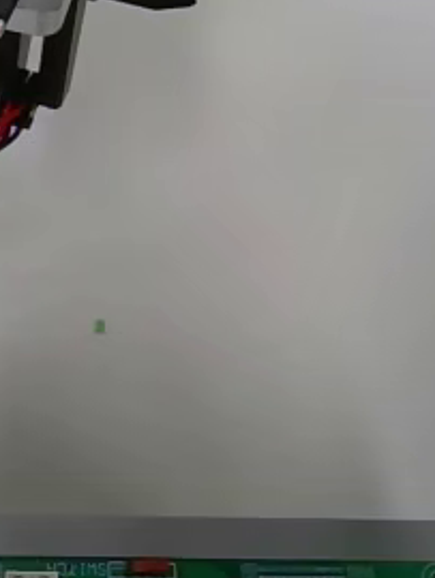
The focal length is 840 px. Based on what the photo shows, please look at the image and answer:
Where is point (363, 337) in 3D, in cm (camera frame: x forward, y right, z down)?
(45.8, 7.5, 2.4)

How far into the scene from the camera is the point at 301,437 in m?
0.422

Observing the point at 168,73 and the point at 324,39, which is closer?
the point at 168,73

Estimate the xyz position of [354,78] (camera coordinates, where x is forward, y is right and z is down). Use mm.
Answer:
(565, 91, -142)

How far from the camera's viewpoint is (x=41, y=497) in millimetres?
379

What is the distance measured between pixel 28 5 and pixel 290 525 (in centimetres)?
15.1

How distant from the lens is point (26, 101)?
0.303 m

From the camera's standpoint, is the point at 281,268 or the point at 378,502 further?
the point at 281,268

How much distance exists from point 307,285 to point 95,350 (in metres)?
0.122

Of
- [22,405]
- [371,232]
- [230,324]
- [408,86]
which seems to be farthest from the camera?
[408,86]

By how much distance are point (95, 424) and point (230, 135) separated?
0.204 meters

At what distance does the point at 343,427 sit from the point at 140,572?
0.241m

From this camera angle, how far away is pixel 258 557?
8.40 inches

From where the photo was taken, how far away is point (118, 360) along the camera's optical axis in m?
0.424

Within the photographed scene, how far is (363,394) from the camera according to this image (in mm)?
440

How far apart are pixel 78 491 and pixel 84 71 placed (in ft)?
0.876

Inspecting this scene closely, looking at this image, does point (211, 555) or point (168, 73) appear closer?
point (211, 555)

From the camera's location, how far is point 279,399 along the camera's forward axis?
430mm

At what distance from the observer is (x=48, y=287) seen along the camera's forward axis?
0.438 meters

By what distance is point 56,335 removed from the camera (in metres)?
0.425

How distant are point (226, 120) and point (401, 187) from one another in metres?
0.113

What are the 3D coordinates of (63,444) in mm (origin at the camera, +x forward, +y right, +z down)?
(395, -72, 72)

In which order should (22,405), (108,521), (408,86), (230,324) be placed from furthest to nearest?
(408,86)
(230,324)
(22,405)
(108,521)
